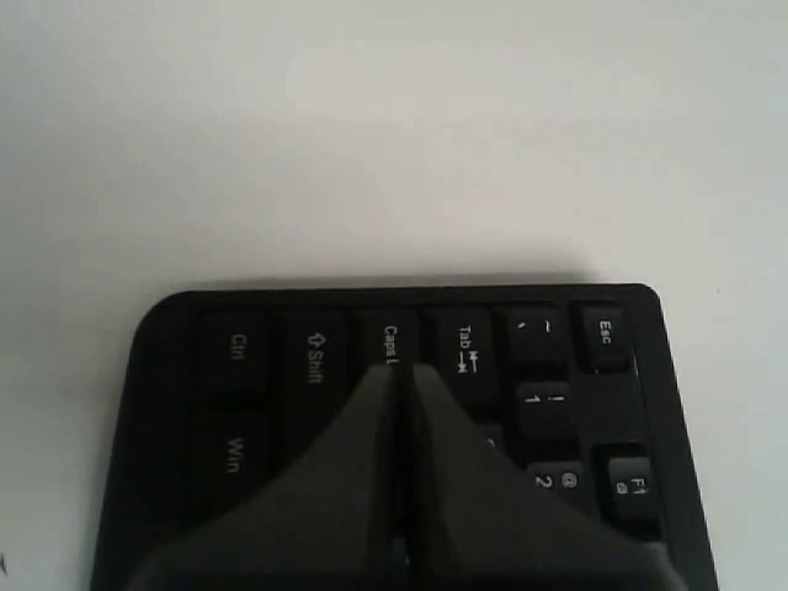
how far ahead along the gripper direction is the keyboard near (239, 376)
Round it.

1 inch

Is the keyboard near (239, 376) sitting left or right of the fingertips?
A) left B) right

A)

